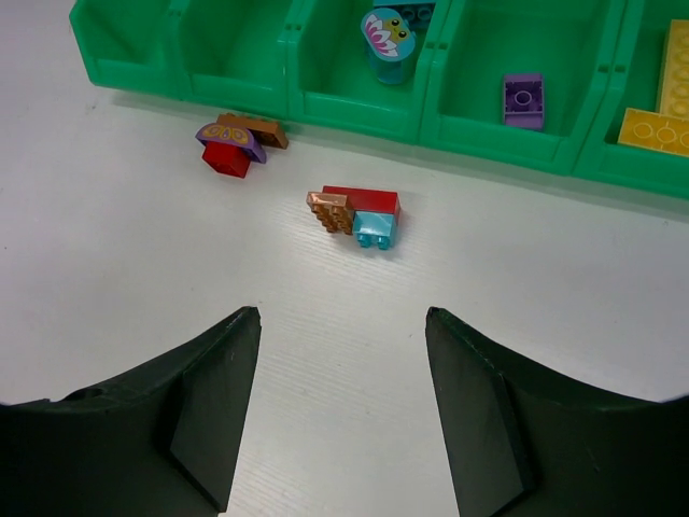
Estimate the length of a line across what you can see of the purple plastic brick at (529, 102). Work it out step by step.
True size ≈ 3.1 cm
Endpoints: (504, 102), (543, 102)
Size in pixels = 543 − 504 = 39 px
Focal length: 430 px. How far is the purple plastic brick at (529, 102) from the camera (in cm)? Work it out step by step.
Distance from the camera = focal length × true size ÷ size in pixels = 430 × 3.1 ÷ 39 = 34.2 cm
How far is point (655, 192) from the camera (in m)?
0.310
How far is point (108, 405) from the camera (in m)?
0.065
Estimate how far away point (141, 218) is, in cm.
42.7
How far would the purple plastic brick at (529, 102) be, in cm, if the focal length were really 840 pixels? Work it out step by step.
Distance from the camera = focal length × true size ÷ size in pixels = 840 × 3.1 ÷ 39 = 66.8 cm
